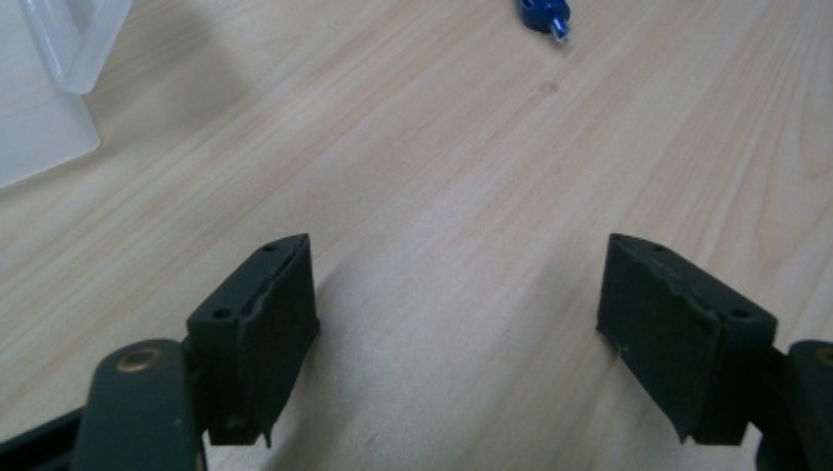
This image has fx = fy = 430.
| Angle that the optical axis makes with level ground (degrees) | 60 |
